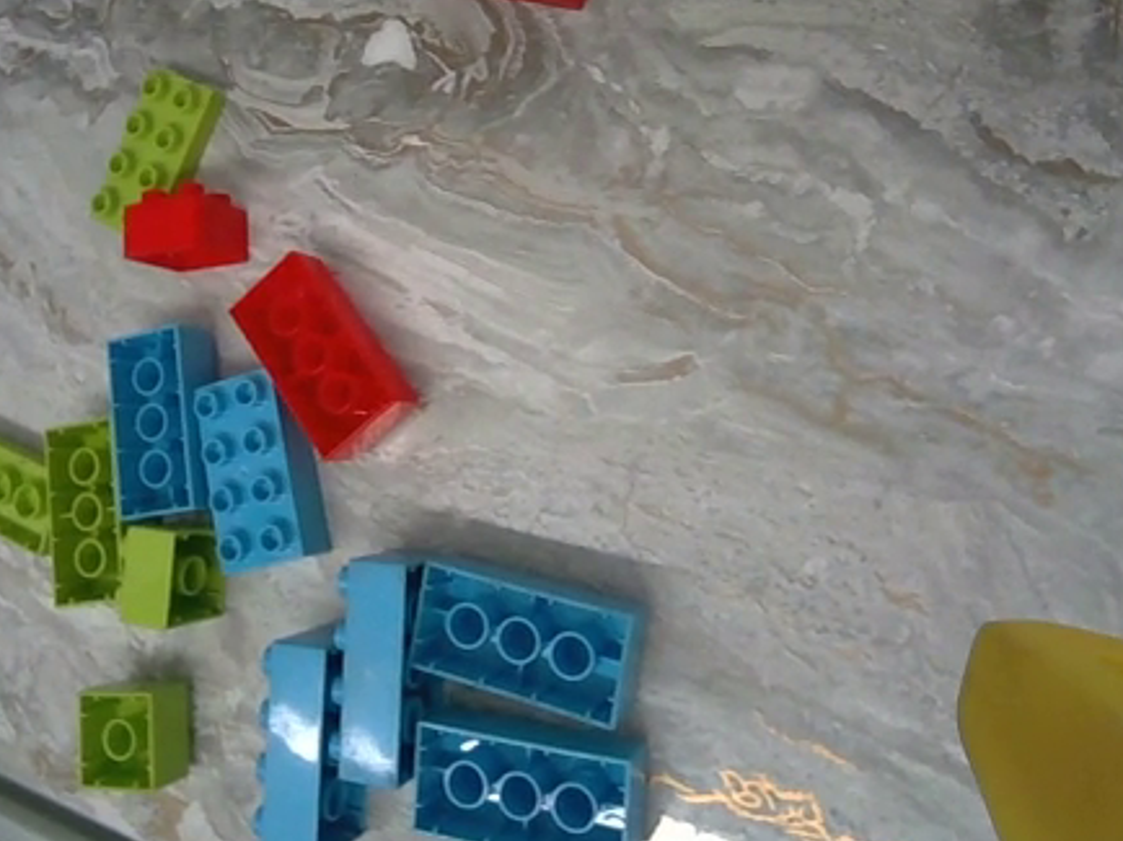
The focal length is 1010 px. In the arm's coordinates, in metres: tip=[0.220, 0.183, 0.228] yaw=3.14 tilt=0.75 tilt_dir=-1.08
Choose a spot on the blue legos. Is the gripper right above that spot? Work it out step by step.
Blue legos: at (505, 671)
Spot straight below the gripper: (769, 557)
Offset right in the image ~ -0.075 m
Offset up in the image ~ -0.031 m
Image right, in the arm's axes = (cos(yaw), sin(yaw)) = (cos(3.14), sin(3.14)) = (-1.000, 0.002)
Image up, in the arm's axes = (-sin(yaw), cos(yaw)) = (-0.002, -1.000)
Move = offset right * image right + offset up * image up = -0.075 * (-1.000, 0.002) + (-0.031) * (-0.002, -1.000) = (0.075, 0.031) m
Goal = tip + move = (0.220, 0.183) + (0.075, 0.031) = (0.295, 0.214) m
Distance to move = sqrt(0.075**2 + 0.031**2) = 0.081 m
Lined up (within 0.02 m)? 0.081 >= 0.02, so no
